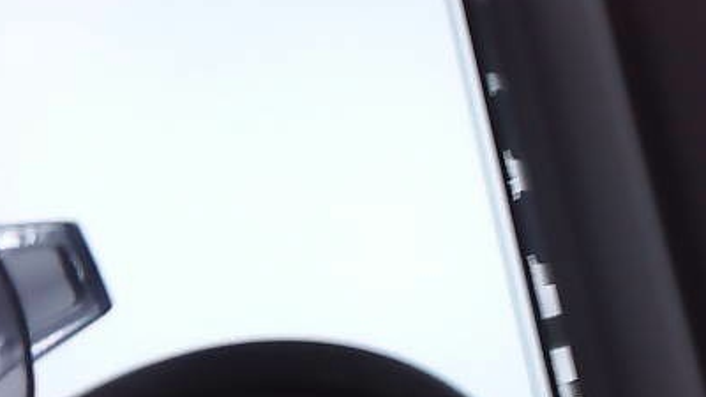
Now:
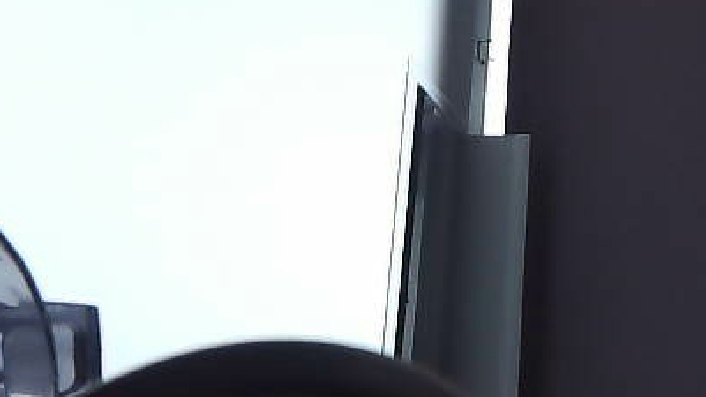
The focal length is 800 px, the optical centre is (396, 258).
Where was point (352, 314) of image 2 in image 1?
[455, 204]
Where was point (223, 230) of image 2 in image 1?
[281, 156]
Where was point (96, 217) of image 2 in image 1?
[140, 177]
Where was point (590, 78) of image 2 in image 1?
out of view
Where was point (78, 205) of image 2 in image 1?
[117, 170]
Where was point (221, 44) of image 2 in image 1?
out of view
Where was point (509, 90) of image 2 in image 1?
out of view
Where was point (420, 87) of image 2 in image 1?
out of view
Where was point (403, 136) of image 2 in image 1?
[452, 11]
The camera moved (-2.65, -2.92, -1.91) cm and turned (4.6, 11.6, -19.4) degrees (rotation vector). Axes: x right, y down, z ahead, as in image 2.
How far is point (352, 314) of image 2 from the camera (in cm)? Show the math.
Same point in image 1: (455, 204)
Lens distortion: small
Corrected for the turn = (455, 204) rotated by (-4.6, -11.6, 19.4) degrees = (299, 263)
Disparity in x = 299 - 352 = -53 px
Pixels from centre = 299 - 396 = -97 px
Depth = (focal length × move right - pixels from centre × move ahead) / disparity = (800 × (-2.65) - (-97) × (-1.91)) / (-53) = (-2120 - 185.27) / (-53) = -2305.27 / (-53) = 43.5 cm
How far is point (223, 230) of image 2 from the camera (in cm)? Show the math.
Same point in image 1: (281, 156)
Lens distortion: small
Corrected for the turn = (281, 156) rotated by (-4.6, -11.6, 19.4) degrees = (145, 155)
Disparity in x = 145 - 223 = -78 px
Pixels from centre = 145 - 396 = -251 px
Depth = (focal length × move right - pixels from centre × move ahead) / disparity = (800 × (-2.65) - (-251) × (-1.91)) / (-78) = (-2120 - 479.41) / (-78) = -2599.41 / (-78) = 33.3 cm
